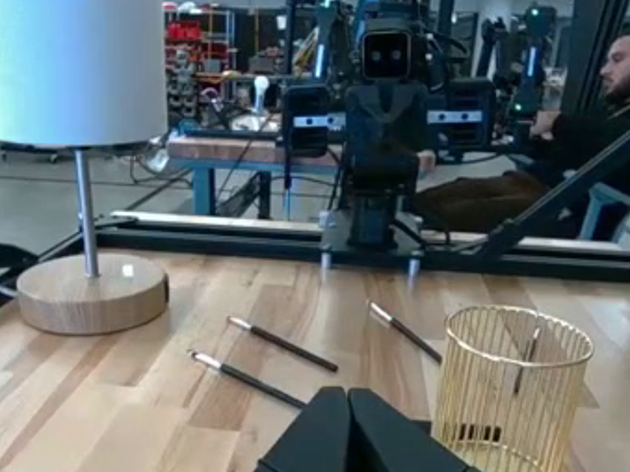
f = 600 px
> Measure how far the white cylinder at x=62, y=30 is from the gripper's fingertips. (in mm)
447
